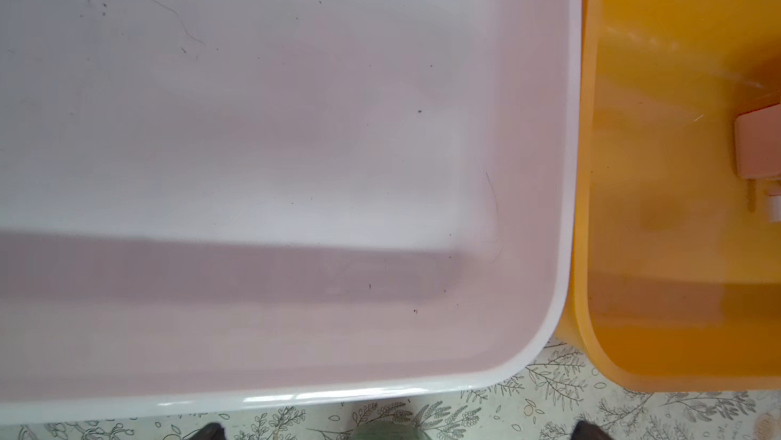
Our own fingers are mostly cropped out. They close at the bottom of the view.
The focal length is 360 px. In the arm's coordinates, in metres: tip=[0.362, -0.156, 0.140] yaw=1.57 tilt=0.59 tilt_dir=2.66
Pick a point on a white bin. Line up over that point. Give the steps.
White bin: at (237, 122)
Spot straight below the gripper: (361, 364)
Gap right in the image ≈ -0.060 m
Gap up in the image ≈ 0.113 m
Image right, in the arm's axes = (cos(yaw), sin(yaw)) = (cos(1.57), sin(1.57)) = (0.001, 1.000)
Image up, in the arm's axes = (-sin(yaw), cos(yaw)) = (-1.000, 0.001)
Move = gap right × image right + gap up × image up = -0.060 × (0.001, 1.000) + 0.113 × (-1.000, 0.001) = (-0.113, -0.060) m
New position = tip + move = (0.362, -0.156) + (-0.113, -0.060) = (0.249, -0.216) m
Distance to move = √((-0.113)² + (-0.060)²) = 0.128 m
Already lined up (within 0.02 m)? 0.128 ≥ 0.02, so no
